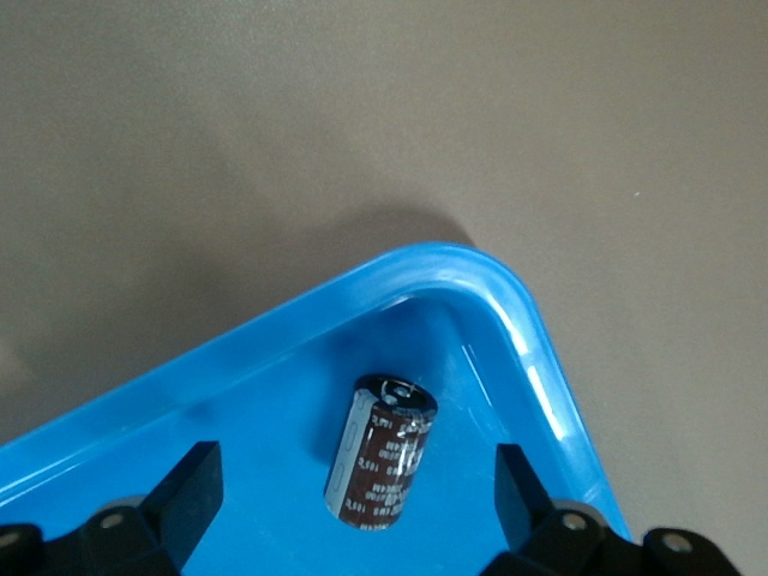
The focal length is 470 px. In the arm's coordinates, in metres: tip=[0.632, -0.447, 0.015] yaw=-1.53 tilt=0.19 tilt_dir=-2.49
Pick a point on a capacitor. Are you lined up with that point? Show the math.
Capacitor: pixel (393, 413)
Spot straight below the gripper: (358, 468)
Offset right in the picture ≈ 0.011 m
Offset up in the picture ≈ 0.028 m
Picture right, in the arm's axes = (cos(yaw), sin(yaw)) = (cos(-1.53), sin(-1.53)) = (0.041, -0.999)
Picture up, in the arm's axes = (-sin(yaw), cos(yaw)) = (0.999, 0.041)
Move = offset right * picture right + offset up * picture up = 0.011 * (0.041, -0.999) + 0.028 * (0.999, 0.041) = (0.028, -0.010) m
Goal = tip + move = (0.632, -0.447) + (0.028, -0.010) = (0.660, -0.457) m
Distance to move = sqrt(0.028^2 + (-0.010)^2) = 0.030 m
Lined up (within 0.02 m)? 0.030 >= 0.02, so no
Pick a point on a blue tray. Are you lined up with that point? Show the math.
Blue tray: pixel (433, 315)
Spot straight below the gripper: (358, 468)
Offset right in the picture ≈ 0.030 m
Offset up in the picture ≈ 0.051 m
Picture right, in the arm's axes = (cos(yaw), sin(yaw)) = (cos(-1.53), sin(-1.53)) = (0.041, -0.999)
Picture up, in the arm's axes = (-sin(yaw), cos(yaw)) = (0.999, 0.041)
Move = offset right * picture right + offset up * picture up = 0.030 * (0.041, -0.999) + 0.051 * (0.999, 0.041) = (0.052, -0.028) m
Goal = tip + move = (0.632, -0.447) + (0.052, -0.028) = (0.684, -0.475) m
Distance to move = sqrt(0.052^2 + (-0.028)^2) = 0.059 m
Lined up (within 0.02 m)? 0.059 >= 0.02, so no
